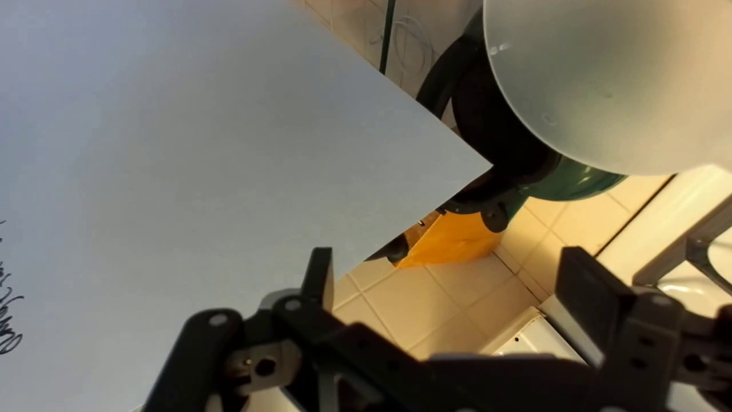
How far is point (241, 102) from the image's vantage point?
0.379 m

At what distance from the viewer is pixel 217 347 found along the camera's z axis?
9.6cm

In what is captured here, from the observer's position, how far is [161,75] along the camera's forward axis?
1.342 feet

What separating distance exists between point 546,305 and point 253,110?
43.3cm

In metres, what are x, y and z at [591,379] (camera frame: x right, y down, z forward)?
(0.046, 0.035, 0.087)

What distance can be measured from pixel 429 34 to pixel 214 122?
34.6 centimetres

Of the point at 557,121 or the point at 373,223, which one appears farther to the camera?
the point at 373,223

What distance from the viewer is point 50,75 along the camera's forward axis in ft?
1.362

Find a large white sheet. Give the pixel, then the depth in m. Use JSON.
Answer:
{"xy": [229, 142], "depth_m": 0.353}

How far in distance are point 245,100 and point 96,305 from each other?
20.2 centimetres

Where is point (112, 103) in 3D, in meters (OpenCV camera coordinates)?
(-0.238, -0.098, 0.390)

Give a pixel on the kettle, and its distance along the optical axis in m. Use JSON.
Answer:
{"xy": [572, 182], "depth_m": 0.380}

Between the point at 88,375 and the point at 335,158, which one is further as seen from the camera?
the point at 335,158

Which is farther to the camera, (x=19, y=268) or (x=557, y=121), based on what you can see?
(x=19, y=268)

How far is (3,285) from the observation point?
0.979 ft

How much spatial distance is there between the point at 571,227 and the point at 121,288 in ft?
1.607

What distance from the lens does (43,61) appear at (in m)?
0.428

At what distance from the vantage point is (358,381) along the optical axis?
0.275 ft

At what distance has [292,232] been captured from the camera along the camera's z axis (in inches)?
11.82
